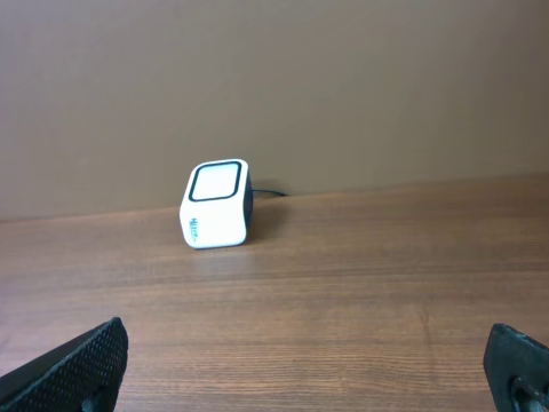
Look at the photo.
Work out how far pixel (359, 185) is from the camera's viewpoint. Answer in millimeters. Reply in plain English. Pixel (359, 185) is at a depth of 622 millimeters.
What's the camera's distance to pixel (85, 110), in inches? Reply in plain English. The estimated depth of pixel (85, 110) from the camera is 25.3 inches.
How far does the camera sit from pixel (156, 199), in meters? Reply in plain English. The range from the camera to pixel (156, 199) is 0.699 meters.
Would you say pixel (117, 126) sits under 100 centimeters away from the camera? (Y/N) Y
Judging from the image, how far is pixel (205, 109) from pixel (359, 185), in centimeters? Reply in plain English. Pixel (205, 109) and pixel (359, 185) are 28.3 centimeters apart.
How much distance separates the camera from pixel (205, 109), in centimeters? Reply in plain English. From the viewpoint of this photo, pixel (205, 109) is 60.7 centimeters away.
